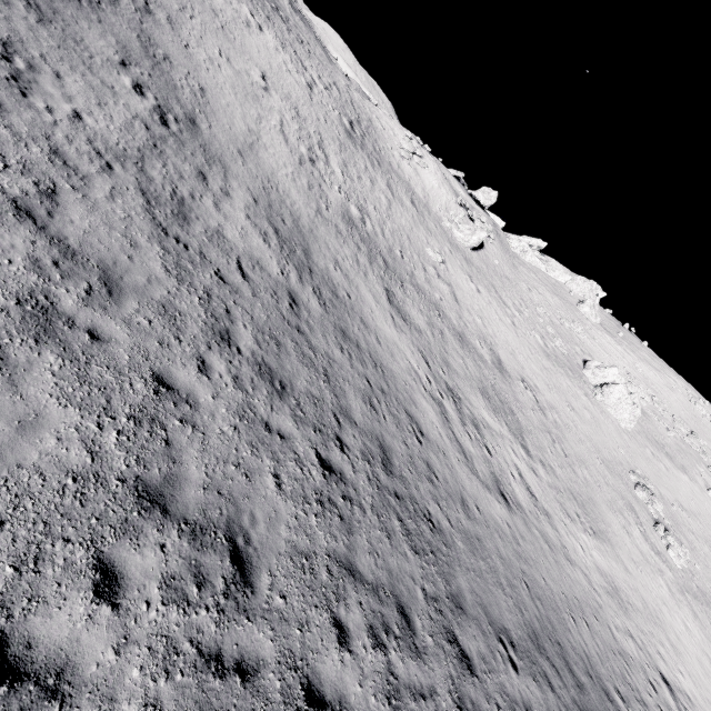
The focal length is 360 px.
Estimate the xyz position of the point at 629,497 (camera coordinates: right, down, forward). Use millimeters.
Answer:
(19727, 10204, 25609)

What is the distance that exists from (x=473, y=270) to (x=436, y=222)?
19.7ft

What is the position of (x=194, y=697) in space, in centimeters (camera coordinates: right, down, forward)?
(-203, 432, 449)

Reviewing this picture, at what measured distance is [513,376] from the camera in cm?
2592

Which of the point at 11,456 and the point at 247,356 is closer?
the point at 11,456

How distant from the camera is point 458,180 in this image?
5669cm

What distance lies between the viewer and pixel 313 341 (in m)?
11.6

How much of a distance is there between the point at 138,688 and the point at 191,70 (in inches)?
784

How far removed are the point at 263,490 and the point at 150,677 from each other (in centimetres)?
304

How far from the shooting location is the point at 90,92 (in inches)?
389

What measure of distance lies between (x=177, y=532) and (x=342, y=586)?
3491 mm

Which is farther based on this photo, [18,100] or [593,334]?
[593,334]

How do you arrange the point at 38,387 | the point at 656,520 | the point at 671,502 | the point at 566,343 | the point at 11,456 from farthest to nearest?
the point at 566,343 > the point at 671,502 > the point at 656,520 > the point at 38,387 > the point at 11,456

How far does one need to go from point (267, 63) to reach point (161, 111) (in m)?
15.3

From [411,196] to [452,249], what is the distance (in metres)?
6.38

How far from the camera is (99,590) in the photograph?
442cm

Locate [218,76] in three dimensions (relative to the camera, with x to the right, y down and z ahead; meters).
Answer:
(-6.51, -13.26, 16.88)

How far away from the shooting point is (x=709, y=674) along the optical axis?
743 inches

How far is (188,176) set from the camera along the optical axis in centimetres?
1138

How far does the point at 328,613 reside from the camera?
648 cm

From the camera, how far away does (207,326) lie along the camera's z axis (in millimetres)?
8461

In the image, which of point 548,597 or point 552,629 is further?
point 548,597

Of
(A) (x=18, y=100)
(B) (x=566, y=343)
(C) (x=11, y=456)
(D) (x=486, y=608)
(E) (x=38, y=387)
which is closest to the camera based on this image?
(C) (x=11, y=456)
